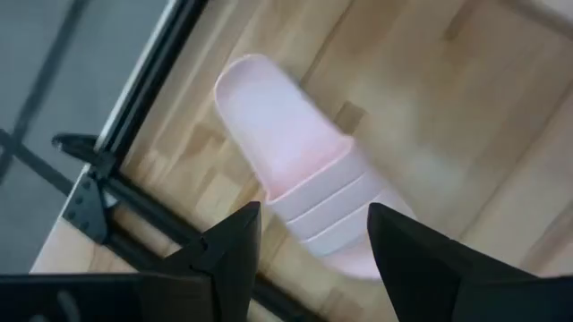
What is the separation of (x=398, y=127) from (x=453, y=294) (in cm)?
25.6

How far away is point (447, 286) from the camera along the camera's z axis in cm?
6.1

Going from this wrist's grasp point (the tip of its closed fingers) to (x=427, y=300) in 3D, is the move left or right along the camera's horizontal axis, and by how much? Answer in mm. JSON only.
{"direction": "right", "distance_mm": 23}

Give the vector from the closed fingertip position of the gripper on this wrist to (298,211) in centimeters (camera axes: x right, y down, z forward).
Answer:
(-0.1, 2.5, 15.6)

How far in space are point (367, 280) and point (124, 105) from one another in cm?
33.4

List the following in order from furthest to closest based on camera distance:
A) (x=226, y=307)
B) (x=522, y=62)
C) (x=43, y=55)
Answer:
(x=43, y=55)
(x=522, y=62)
(x=226, y=307)

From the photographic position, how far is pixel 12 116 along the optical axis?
1441mm

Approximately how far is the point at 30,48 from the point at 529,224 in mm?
1978

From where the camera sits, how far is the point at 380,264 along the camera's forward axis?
9.4 centimetres

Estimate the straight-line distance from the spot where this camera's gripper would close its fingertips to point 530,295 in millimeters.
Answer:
72

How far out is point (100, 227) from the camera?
1.102ft

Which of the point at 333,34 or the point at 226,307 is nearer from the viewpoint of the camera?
the point at 226,307

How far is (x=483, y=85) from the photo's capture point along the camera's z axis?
28.0 centimetres

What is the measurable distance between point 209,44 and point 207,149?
119mm

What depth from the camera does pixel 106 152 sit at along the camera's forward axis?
0.34 m

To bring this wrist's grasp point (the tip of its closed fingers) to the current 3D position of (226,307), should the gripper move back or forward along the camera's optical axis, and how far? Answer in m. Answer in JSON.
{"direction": "back", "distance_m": 0.043}

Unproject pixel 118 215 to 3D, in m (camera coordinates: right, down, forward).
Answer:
(-0.202, 0.061, 0.341)

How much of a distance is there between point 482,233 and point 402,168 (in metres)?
0.10

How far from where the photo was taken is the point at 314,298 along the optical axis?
1.029 feet

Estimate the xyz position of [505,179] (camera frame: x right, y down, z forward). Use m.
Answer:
(0.211, 0.015, 0.279)

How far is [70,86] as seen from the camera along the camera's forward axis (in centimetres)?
138.5

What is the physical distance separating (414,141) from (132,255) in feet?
1.10

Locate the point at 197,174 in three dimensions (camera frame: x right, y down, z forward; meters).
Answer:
(-0.105, 0.013, 0.333)

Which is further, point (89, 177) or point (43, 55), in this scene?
point (43, 55)

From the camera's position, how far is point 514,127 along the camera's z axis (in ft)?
0.91

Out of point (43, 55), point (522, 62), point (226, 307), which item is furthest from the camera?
point (43, 55)

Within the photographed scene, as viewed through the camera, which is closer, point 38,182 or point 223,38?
point 223,38
